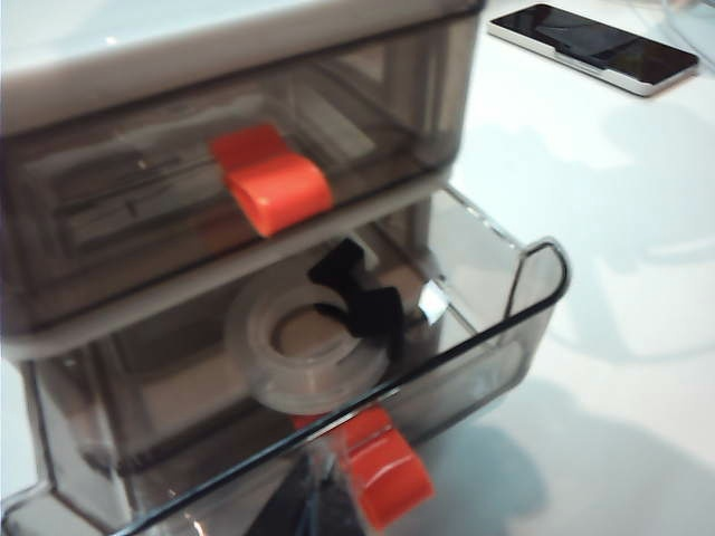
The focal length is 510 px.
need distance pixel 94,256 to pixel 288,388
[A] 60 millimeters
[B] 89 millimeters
B
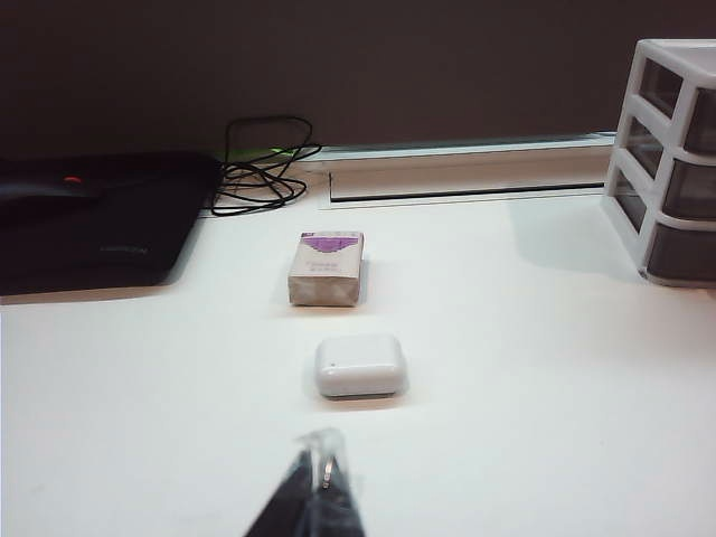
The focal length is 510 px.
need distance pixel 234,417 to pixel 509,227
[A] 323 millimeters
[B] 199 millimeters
A
